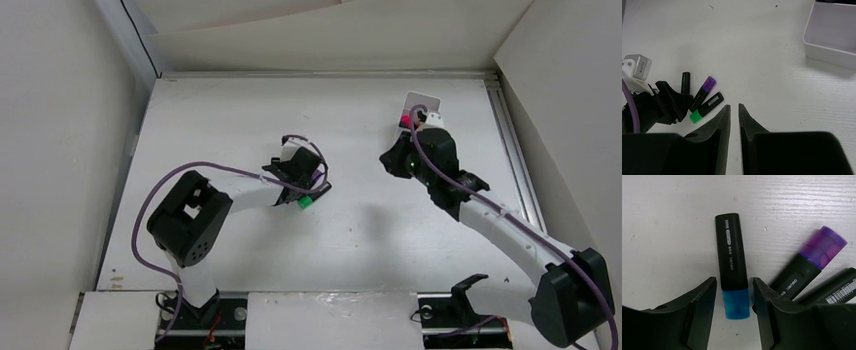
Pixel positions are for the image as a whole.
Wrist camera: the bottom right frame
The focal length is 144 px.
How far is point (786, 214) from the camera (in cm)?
13.7
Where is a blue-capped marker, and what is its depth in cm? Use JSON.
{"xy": [730, 258], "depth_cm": 13.7}
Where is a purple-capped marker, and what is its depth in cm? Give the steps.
Location: (816, 258)
Endpoints: (797, 253), (818, 274)
Span in pixels = sqrt((818 - 797)^2 + (274 - 253)^2) = 30 px
Actual span: about 2.6 cm
Distance = focal length * actual span / span in pixels = 144 * 2.6 / 30 = 12.5 cm
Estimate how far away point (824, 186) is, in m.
0.128
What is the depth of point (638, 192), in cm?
15.4
